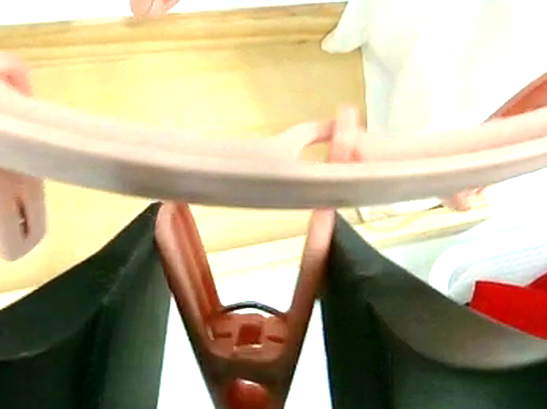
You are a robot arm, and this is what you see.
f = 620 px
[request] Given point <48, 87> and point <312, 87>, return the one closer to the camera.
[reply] point <48, 87>
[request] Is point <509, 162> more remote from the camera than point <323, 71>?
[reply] no
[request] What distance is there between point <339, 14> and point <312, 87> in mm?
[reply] about 75 millimetres
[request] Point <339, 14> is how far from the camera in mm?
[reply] about 587 millimetres
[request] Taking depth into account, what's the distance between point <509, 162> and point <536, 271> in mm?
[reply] about 484 millimetres
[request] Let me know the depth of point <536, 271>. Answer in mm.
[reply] about 542 millimetres
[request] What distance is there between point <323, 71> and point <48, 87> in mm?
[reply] about 266 millimetres
